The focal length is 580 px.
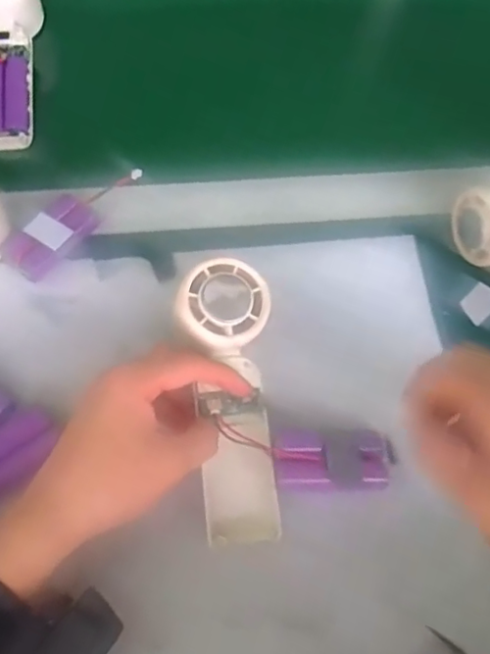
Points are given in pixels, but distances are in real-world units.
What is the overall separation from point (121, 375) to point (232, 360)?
75mm

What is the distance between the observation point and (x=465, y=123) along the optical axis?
0.823 meters

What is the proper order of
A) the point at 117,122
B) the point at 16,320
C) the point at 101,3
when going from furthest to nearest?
the point at 117,122, the point at 101,3, the point at 16,320

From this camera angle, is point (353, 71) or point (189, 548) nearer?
point (189, 548)

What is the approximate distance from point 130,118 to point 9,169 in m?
0.186

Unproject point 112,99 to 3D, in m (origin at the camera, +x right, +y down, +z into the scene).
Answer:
(-0.179, -0.307, 0.752)

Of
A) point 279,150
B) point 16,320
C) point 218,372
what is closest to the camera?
point 218,372

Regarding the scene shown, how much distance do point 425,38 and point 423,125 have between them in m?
0.118

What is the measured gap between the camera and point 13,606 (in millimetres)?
282

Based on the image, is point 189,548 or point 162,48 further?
point 162,48

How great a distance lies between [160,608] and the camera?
33.0cm

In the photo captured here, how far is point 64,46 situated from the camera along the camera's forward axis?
69.8 centimetres

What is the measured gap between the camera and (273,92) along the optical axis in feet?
2.773

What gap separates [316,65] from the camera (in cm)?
83.5

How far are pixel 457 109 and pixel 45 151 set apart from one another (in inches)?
22.55

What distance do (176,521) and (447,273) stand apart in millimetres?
255

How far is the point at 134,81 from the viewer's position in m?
0.756

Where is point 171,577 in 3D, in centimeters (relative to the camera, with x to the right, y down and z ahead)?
(-4.2, 14.1, 33.5)

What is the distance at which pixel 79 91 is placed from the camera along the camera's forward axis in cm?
72.7

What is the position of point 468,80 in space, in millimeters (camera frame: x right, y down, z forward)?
(306, -339, 800)

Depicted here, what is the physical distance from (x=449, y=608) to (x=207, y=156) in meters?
0.681

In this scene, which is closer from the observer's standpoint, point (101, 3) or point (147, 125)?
point (101, 3)

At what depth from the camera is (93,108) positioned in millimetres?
743
